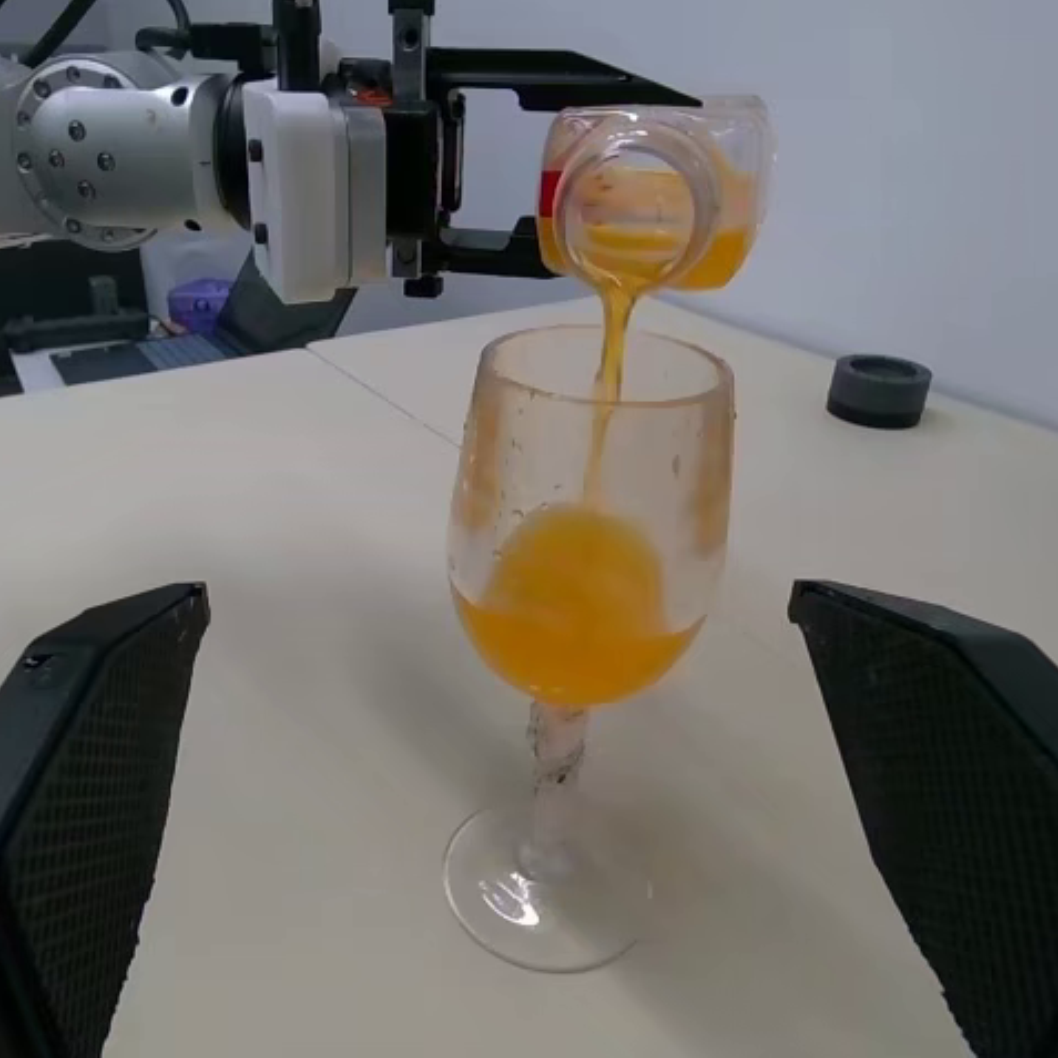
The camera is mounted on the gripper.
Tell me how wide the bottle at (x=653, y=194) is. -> That'd be about 2.0 inches.
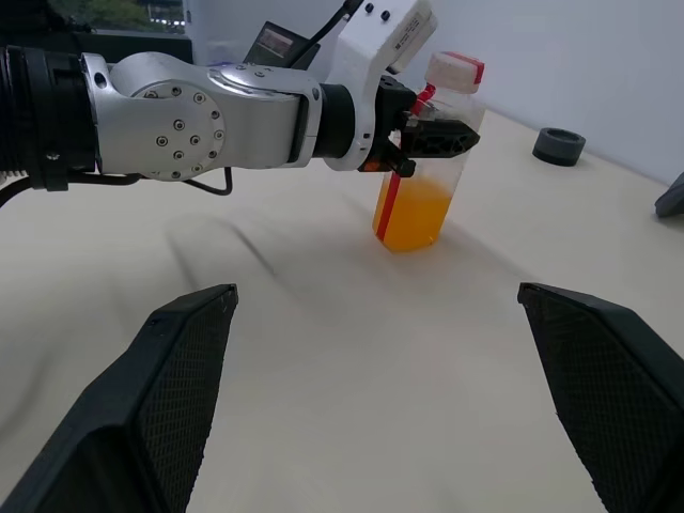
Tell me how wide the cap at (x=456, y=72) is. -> That'd be about 1.0 inches.
